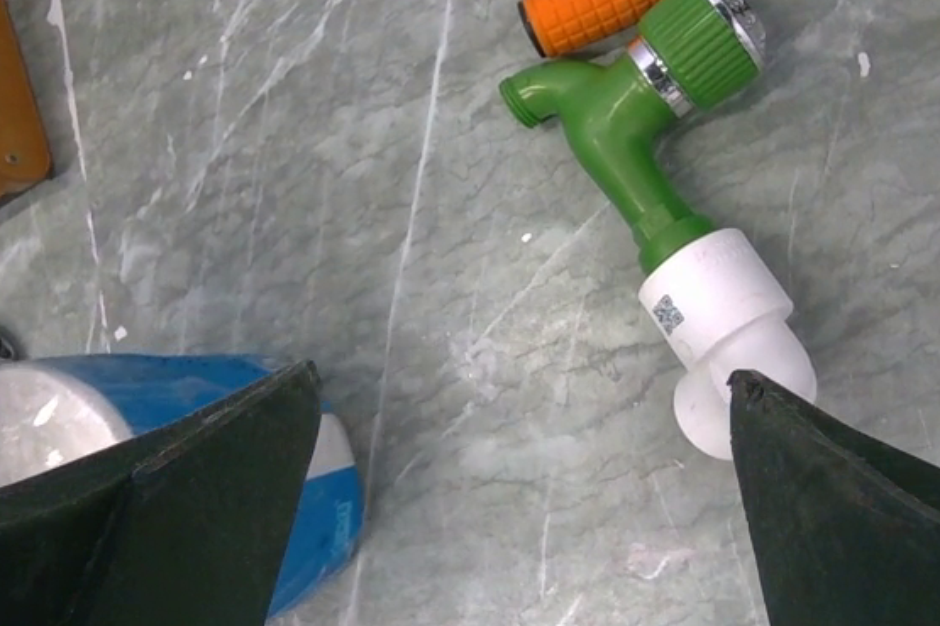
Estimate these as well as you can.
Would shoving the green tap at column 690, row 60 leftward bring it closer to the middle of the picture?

Yes.

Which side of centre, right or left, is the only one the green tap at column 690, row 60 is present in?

Right.

